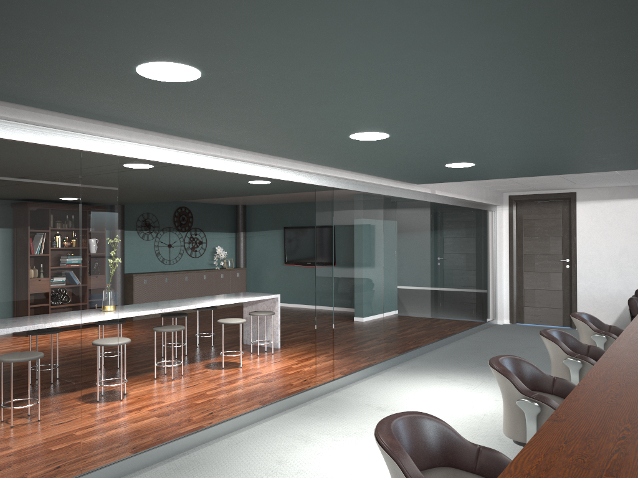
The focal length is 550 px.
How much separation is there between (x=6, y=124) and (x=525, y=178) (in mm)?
6195

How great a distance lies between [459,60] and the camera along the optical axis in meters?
2.02

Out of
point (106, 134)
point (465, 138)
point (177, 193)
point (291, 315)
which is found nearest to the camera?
point (106, 134)

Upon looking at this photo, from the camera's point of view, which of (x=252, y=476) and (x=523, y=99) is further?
(x=252, y=476)

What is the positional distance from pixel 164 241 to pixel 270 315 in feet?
14.6

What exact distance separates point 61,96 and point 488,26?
6.12 feet

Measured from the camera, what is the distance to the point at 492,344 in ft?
24.2

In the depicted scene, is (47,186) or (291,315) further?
(291,315)

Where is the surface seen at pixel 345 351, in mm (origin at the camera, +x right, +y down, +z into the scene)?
(253, 1082, 5286)

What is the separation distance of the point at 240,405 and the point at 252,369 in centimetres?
133

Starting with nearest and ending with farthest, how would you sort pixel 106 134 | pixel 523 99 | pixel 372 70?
pixel 372 70
pixel 523 99
pixel 106 134

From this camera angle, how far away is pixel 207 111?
9.16 ft

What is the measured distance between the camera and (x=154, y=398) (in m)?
4.87

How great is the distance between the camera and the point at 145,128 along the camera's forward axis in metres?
3.21

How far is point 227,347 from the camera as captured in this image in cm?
722

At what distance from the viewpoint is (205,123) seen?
308 centimetres

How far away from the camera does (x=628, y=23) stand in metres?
1.70

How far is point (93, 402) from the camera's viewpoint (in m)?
3.10

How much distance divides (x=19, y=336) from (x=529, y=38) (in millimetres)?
2644

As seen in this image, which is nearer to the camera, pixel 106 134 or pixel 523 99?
pixel 523 99

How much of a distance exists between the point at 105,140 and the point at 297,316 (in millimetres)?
7426

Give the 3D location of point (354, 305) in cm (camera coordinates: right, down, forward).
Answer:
(35, 65, 544)

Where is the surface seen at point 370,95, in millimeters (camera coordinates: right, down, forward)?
(233, -652, 2508)
